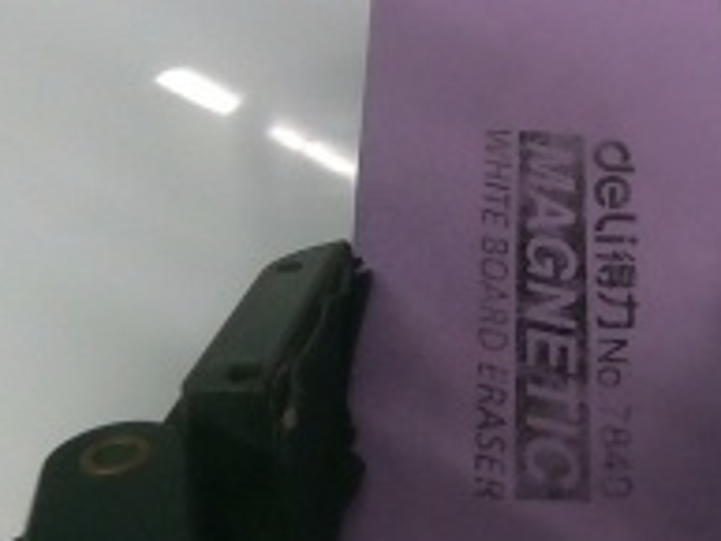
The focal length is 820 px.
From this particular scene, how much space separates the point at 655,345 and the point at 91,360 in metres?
0.09

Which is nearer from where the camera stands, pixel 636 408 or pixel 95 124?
pixel 636 408

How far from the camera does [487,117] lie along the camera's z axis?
0.313 ft

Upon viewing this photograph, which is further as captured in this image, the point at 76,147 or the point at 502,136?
the point at 76,147

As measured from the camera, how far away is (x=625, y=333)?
0.279 ft

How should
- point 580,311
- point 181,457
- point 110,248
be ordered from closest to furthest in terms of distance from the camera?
point 181,457 → point 580,311 → point 110,248

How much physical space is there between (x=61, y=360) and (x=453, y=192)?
70mm

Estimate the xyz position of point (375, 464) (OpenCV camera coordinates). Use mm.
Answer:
(2, 20, 85)

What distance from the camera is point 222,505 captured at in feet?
0.24

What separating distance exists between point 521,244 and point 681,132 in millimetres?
24

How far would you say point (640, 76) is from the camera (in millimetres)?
94

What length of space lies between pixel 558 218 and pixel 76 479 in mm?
55

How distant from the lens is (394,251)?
3.64 inches

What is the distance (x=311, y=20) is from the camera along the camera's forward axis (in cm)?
14.6

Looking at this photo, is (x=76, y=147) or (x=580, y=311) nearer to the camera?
(x=580, y=311)

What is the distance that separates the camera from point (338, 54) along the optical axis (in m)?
0.14

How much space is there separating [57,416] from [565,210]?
8.1cm

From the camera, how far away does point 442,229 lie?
0.09 m

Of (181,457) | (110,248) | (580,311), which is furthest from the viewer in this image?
(110,248)

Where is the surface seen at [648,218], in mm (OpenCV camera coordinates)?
(33, -6, 89)

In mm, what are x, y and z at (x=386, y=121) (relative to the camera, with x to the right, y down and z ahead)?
(3, -18, 97)

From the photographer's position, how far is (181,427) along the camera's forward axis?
71mm
